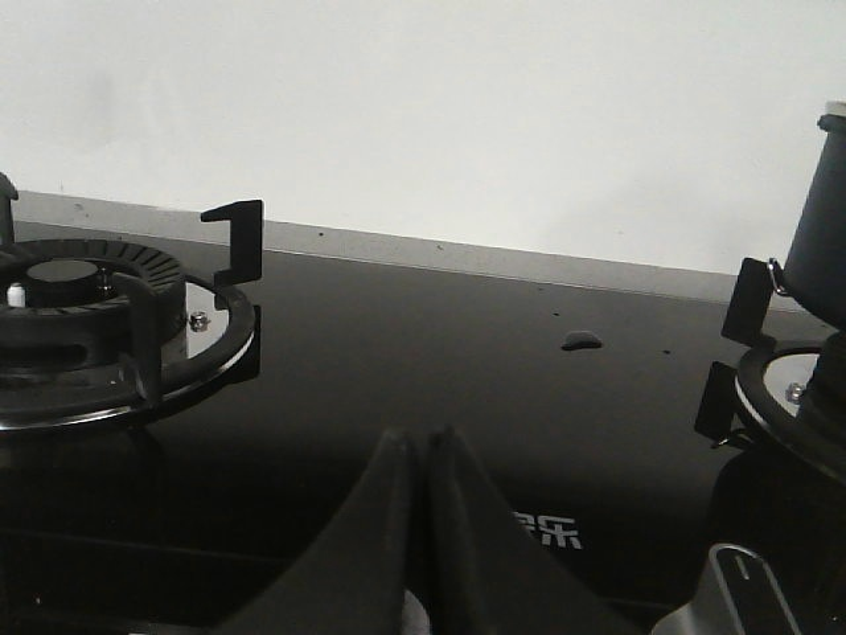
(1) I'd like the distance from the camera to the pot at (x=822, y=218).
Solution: 29.4 cm or so.
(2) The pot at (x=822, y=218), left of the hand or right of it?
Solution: Right.
